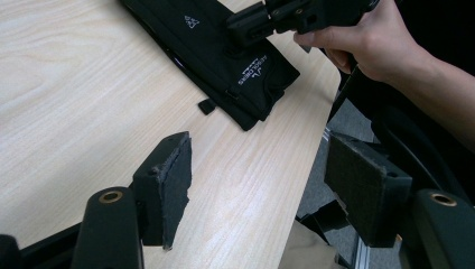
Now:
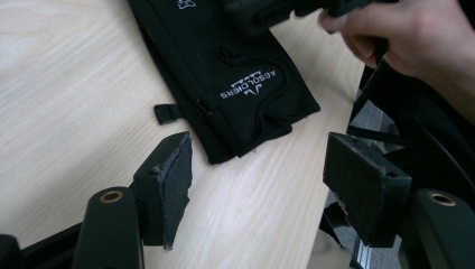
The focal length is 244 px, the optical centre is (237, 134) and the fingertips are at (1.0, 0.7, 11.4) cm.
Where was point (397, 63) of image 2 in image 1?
[365, 70]
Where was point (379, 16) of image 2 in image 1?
[337, 35]
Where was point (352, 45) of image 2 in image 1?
[331, 56]
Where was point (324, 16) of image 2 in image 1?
[296, 34]
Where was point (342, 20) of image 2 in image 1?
[310, 37]
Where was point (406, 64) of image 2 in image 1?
[370, 71]
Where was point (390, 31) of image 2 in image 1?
[346, 46]
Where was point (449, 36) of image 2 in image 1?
[394, 50]
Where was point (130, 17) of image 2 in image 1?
[146, 39]
